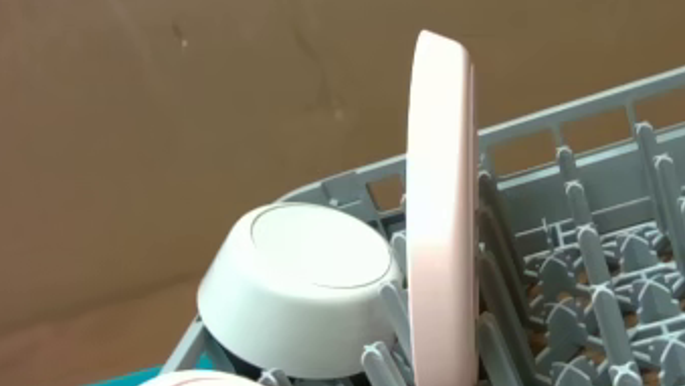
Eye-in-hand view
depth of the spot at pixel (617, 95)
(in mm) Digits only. 426
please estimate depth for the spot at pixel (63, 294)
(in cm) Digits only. 78.5
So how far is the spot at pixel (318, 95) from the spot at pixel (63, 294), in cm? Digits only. 38.5
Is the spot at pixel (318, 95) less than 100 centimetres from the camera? Yes.
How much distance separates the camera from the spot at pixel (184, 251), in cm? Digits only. 72.4
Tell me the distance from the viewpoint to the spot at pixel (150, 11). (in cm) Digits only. 62.0
